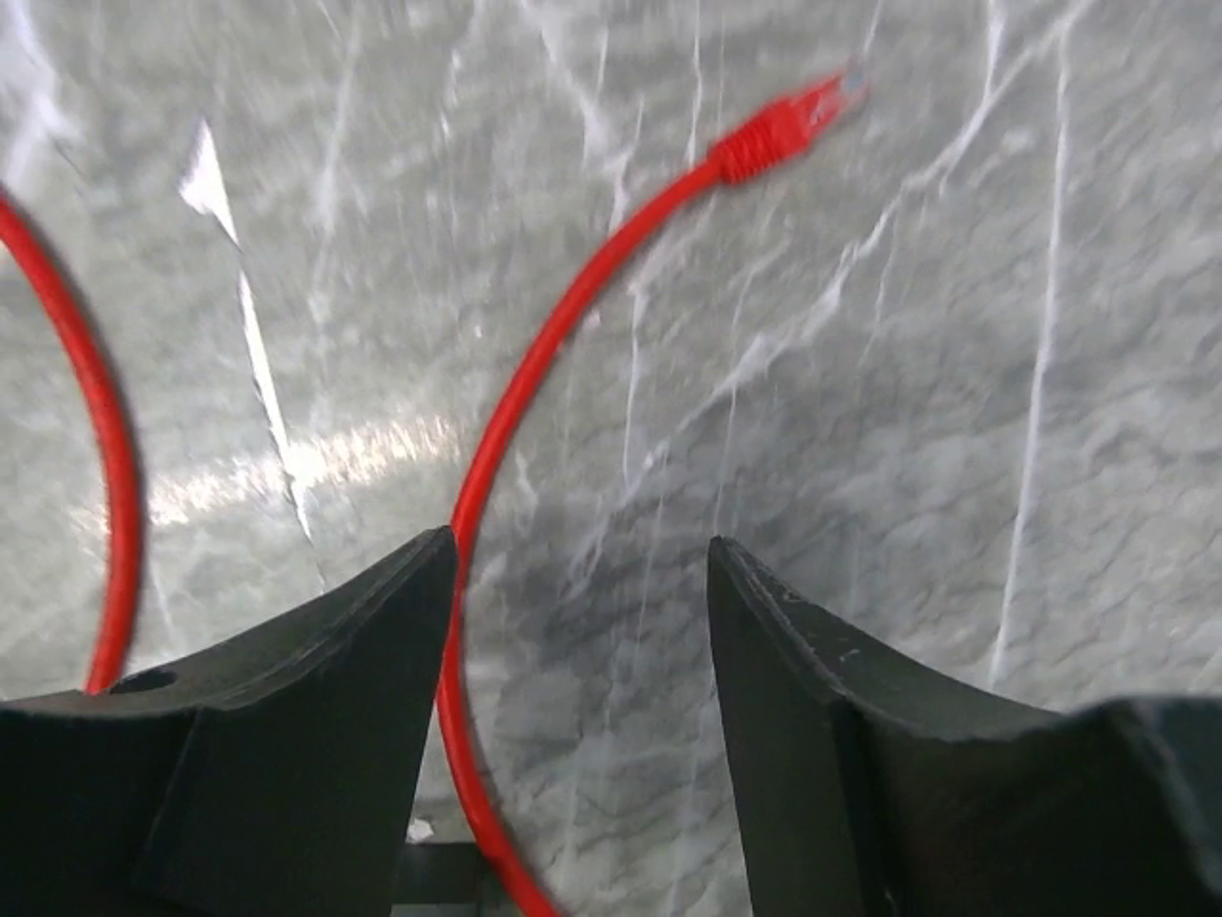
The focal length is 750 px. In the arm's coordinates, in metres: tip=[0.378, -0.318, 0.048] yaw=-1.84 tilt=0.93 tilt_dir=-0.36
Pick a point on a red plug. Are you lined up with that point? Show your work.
Red plug: at (791, 123)
Going straight down, the gripper lands at: (568, 541)
Offset right in the image ≈ 0.052 m
Offset up in the image ≈ 0.102 m
Image right, in the arm's axes = (cos(yaw), sin(yaw)) = (cos(-1.84), sin(-1.84)) = (-0.266, -0.964)
Image up, in the arm's axes = (-sin(yaw), cos(yaw)) = (0.964, -0.266)
Move = offset right × image right + offset up × image up = 0.052 × (-0.266, -0.964) + 0.102 × (0.964, -0.266) = (0.084, -0.077) m
New position = tip + move = (0.378, -0.318) + (0.084, -0.077) = (0.462, -0.395) m
Length of the move = √(0.084² + (-0.077)²) = 0.114 m
Lined up (within 0.02 m)? 0.114 ≥ 0.02, so no
